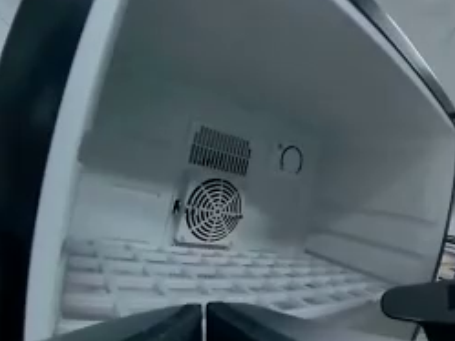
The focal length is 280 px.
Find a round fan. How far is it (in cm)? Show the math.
Pixel: (214, 201)
Opposite edges: (213, 179), (213, 241)
Size in pixels = 241 - 179 = 62 px
Actual size: about 7.9 cm
Depth = focal length * actual size / size in pixels = 280 * 7.9 / 62 = 35.7 cm
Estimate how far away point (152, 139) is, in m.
0.305
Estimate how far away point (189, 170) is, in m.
0.331
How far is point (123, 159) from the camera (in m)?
0.292
